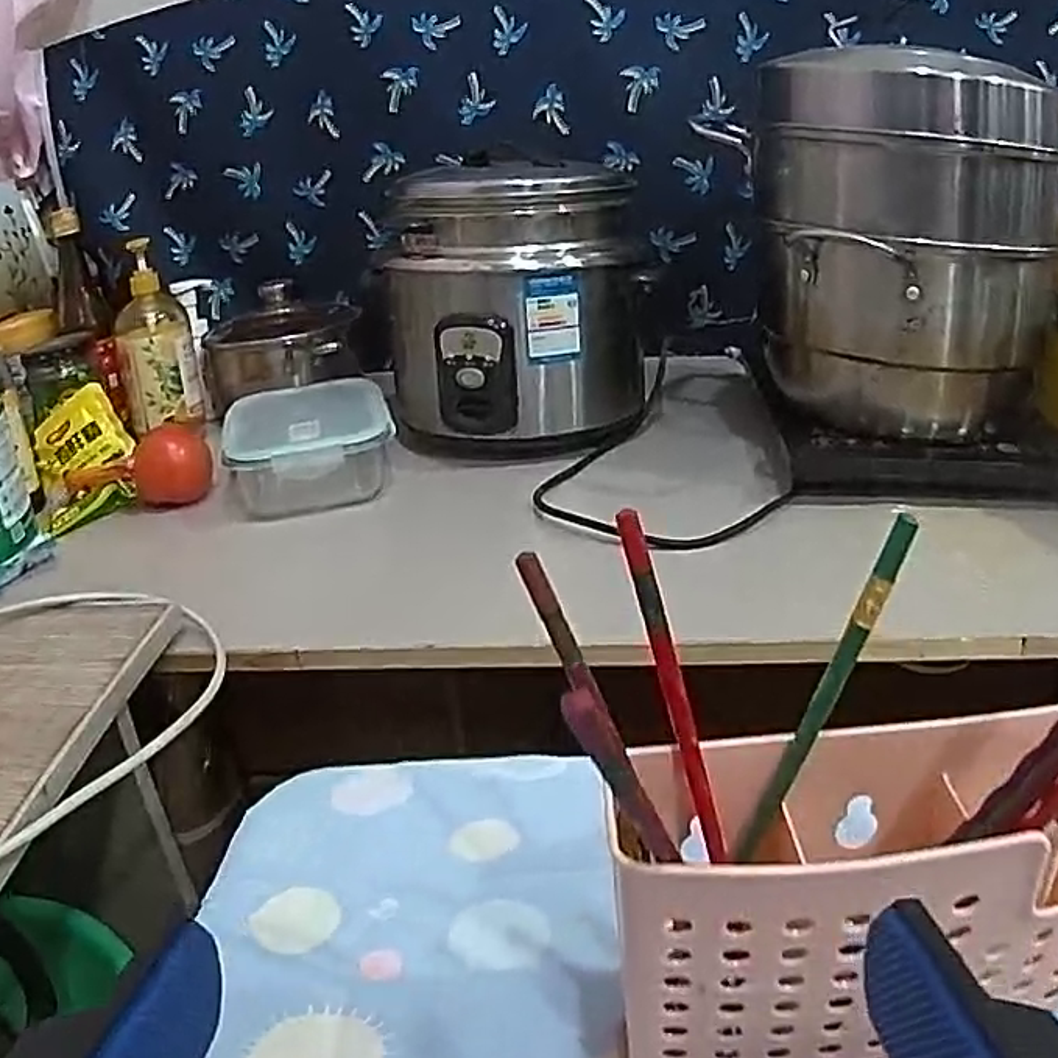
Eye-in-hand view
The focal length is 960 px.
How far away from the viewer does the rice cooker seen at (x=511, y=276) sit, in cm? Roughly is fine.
The camera is 77cm from the rice cooker seen at (x=511, y=276).
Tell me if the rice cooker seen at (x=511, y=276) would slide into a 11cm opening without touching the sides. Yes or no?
No
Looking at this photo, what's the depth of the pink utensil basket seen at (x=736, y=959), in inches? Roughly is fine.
Looks like 12in.
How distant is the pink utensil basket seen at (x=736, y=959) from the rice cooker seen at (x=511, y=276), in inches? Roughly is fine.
I get 25in.
